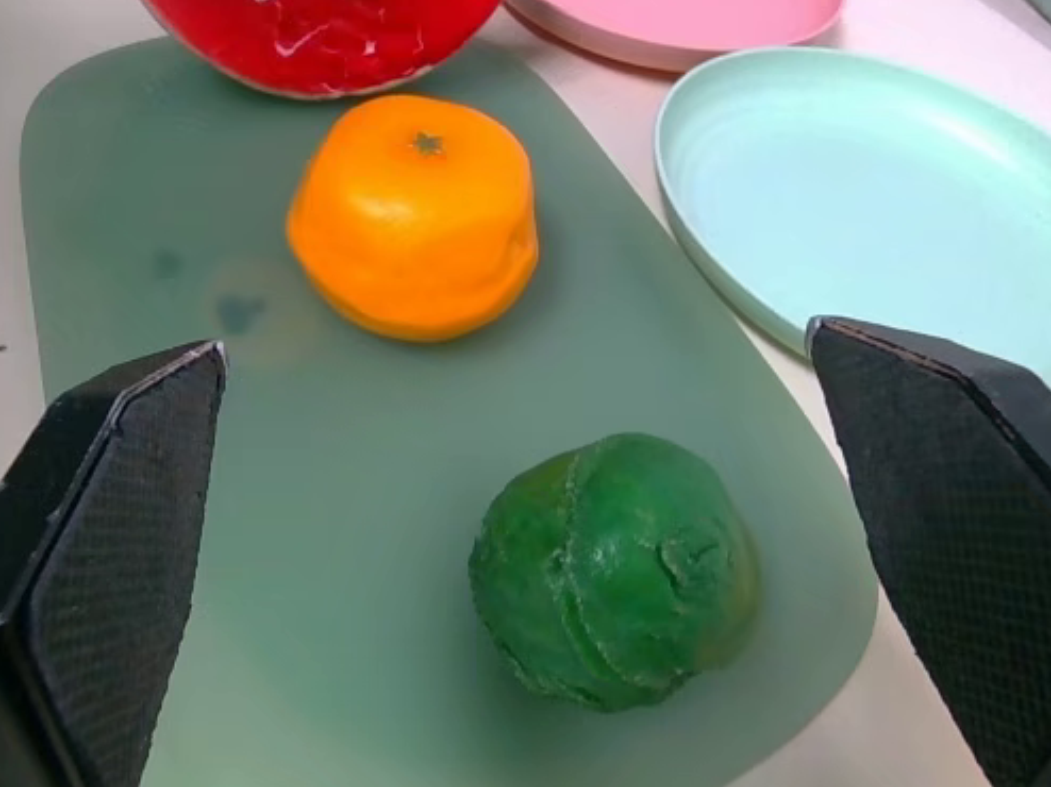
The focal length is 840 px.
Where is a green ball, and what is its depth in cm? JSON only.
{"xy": [613, 566], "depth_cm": 15.7}
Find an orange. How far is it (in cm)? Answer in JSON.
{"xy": [411, 222], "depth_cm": 21.9}
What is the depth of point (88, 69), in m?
0.327
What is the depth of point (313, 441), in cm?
22.7
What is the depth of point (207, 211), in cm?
28.2
